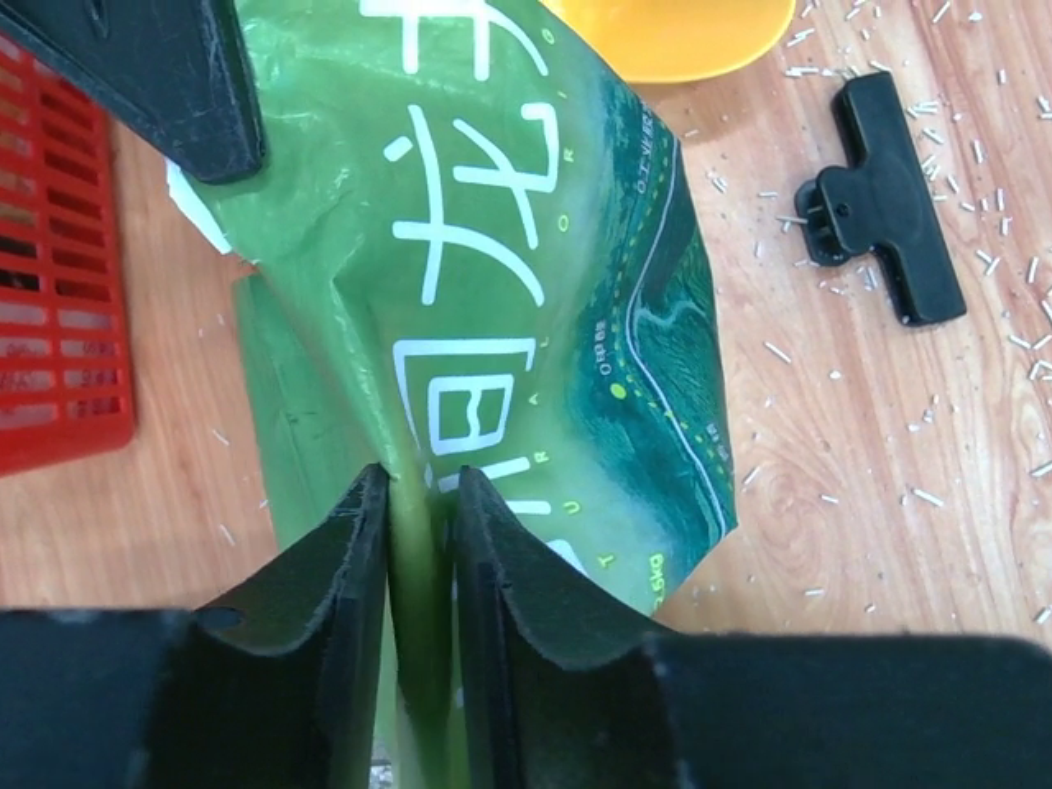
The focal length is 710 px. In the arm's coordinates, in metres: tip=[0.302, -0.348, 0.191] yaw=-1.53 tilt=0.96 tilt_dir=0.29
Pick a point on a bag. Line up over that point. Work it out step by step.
Bag: pixel (510, 280)
Going straight down, the gripper lands at: (558, 452)
Gap right in the image ≈ 0.018 m (as if seen from straight overhead; perspective puts the point's pixel left of the landing spot)
Gap up in the image ≈ 0.043 m
Image right, in the arm's axes = (cos(yaw), sin(yaw)) = (cos(-1.53), sin(-1.53)) = (0.041, -0.999)
Image up, in the arm's axes = (-sin(yaw), cos(yaw)) = (0.999, 0.041)
Move = gap right × image right + gap up × image up = 0.018 × (0.041, -0.999) + 0.043 × (0.999, 0.041) = (0.044, -0.016) m
Target = tip + move = (0.302, -0.348) + (0.044, -0.016) = (0.346, -0.364) m
Length of the move = √(0.044² + (-0.016)²) = 0.047 m
Lined up before the move (within 0.02 m)? 0.047 ≥ 0.02, so no
